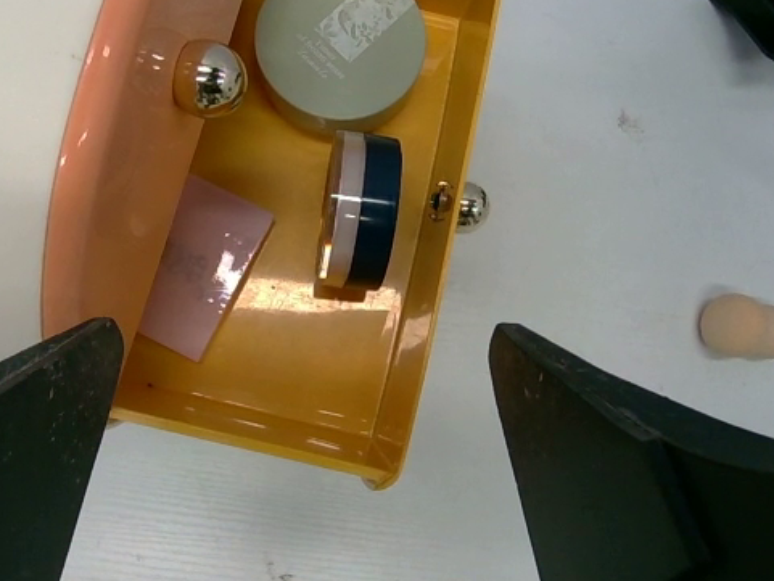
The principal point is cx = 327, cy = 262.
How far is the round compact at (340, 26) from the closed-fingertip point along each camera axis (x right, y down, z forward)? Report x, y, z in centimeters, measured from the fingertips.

(1.1, -12.0, 12.5)

